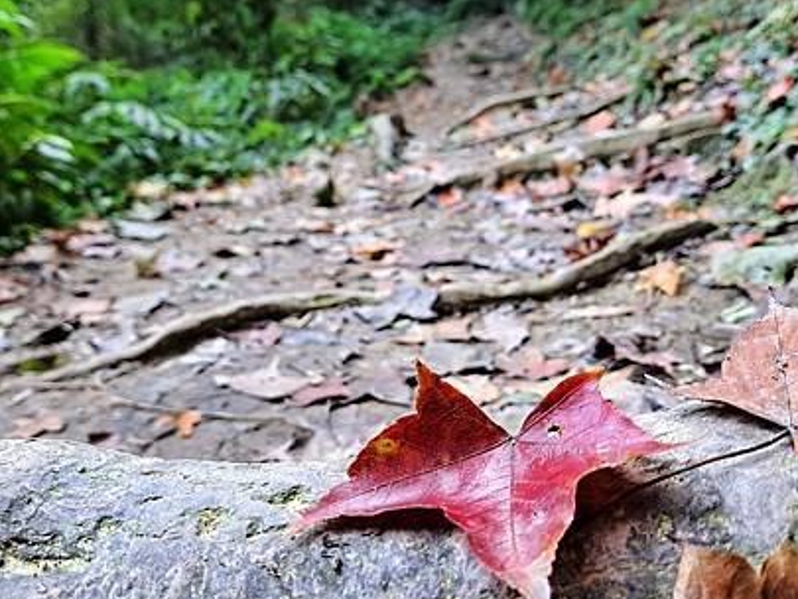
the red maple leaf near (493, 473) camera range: 0.230 meters.
